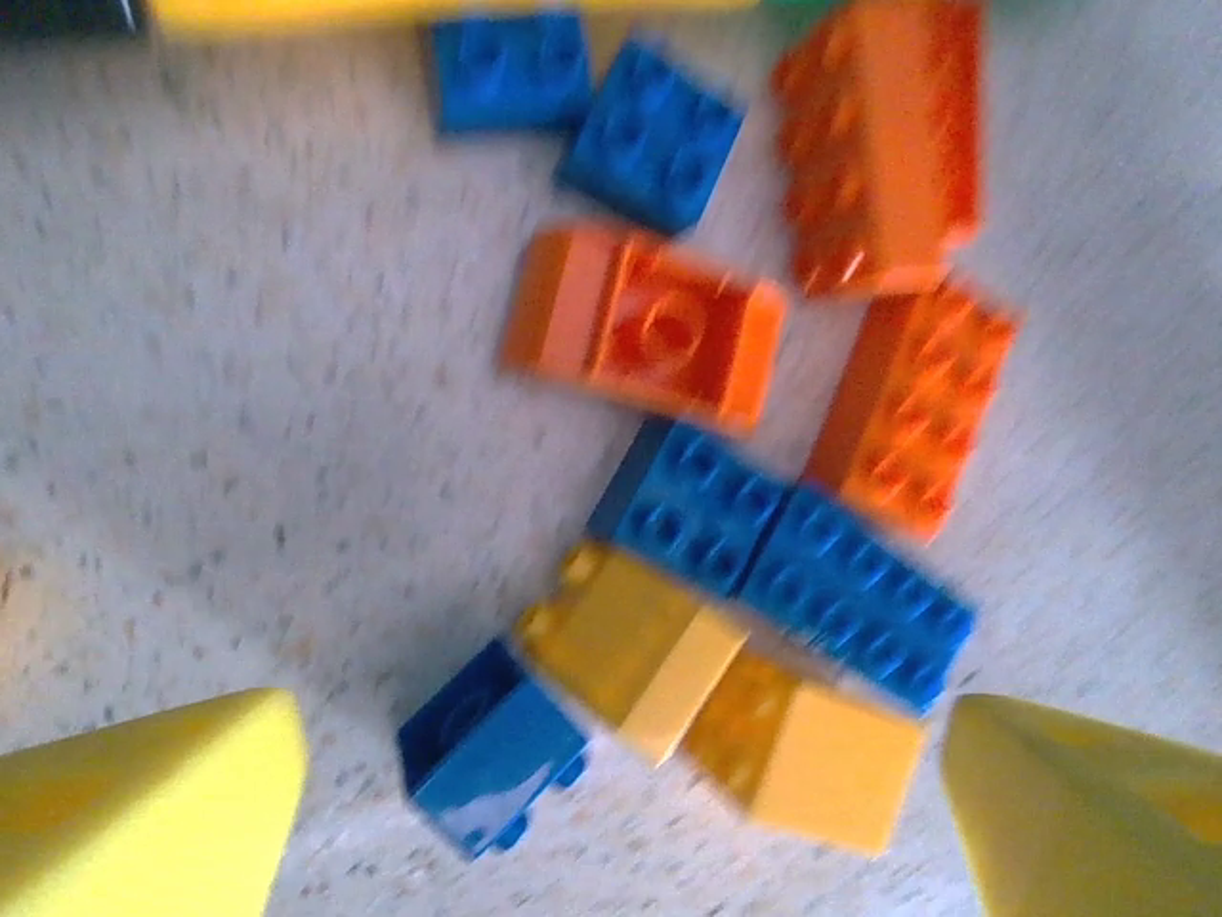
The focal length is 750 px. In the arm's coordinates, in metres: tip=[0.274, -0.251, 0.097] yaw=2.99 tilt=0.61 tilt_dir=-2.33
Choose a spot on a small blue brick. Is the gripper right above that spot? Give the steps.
Small blue brick: at (487, 746)
Spot straight below the gripper: (491, 614)
Gap right in the picture ≈ -0.006 m
Gap up in the picture ≈ -0.019 m
Picture right, in the arm's axes = (cos(yaw), sin(yaw)) = (cos(2.99), sin(2.99)) = (-0.989, 0.151)
Picture up, in the arm's axes = (-sin(yaw), cos(yaw)) = (-0.151, -0.989)
Move = gap right × picture right + gap up × picture up = -0.006 × (-0.989, 0.151) + (-0.019) × (-0.151, -0.989) = (0.009, 0.018) m
New position = tip + move = (0.274, -0.251) + (0.009, 0.018) = (0.283, -0.233) m
Length of the move = √(0.009² + 0.018²) = 0.02012 m
Lined up (within 0.02 m)? 0.02012 ≥ 0.02, so no
